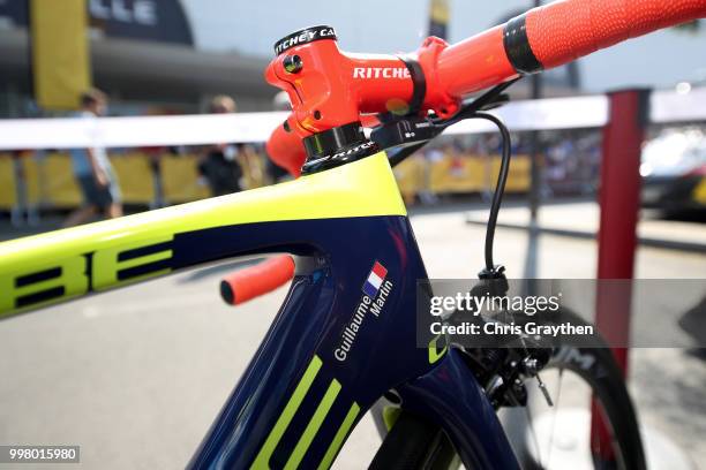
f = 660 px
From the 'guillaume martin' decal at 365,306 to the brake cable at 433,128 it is 17 centimetres.
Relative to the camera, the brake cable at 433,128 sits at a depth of 58 centimetres.
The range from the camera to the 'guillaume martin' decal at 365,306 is 53 centimetres.
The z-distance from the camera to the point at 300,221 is 51 centimetres.
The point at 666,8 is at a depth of 48 centimetres.
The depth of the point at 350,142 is 54 centimetres.
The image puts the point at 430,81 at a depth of 58 centimetres.
